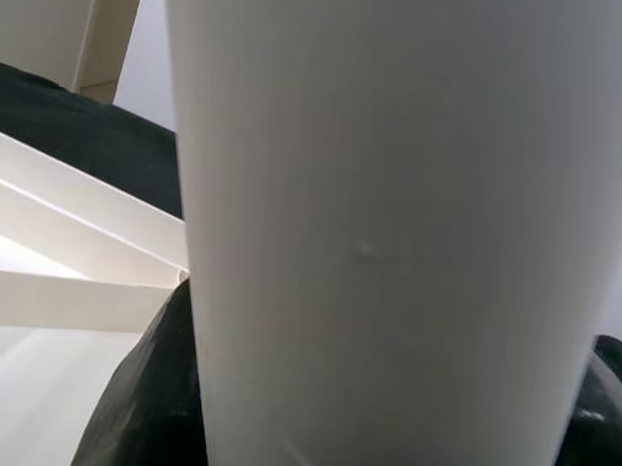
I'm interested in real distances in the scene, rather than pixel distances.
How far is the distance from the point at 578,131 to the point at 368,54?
21 mm

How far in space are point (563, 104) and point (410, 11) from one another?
0.017 meters

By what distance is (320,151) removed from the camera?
47 millimetres

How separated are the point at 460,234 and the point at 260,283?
22mm

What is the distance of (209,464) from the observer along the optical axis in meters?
0.062

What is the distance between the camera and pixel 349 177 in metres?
0.047

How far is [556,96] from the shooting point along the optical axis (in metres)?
0.044

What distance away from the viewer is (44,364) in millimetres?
221

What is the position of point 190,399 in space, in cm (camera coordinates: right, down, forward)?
(-1.5, 2.1, 6.1)

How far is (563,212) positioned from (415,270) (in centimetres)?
1.6

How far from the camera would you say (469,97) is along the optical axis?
0.043m

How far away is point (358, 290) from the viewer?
51 millimetres

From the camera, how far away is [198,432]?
0.197ft

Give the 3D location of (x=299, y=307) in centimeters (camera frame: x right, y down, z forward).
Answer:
(-0.1, 0.8, 5.3)

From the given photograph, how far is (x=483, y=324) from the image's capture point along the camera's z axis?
52 millimetres

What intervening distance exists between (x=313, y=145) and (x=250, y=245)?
1.4 centimetres

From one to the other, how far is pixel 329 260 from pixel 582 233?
2.6cm

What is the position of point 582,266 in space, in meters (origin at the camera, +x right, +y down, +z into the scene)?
(0.029, 0.004, 0.054)
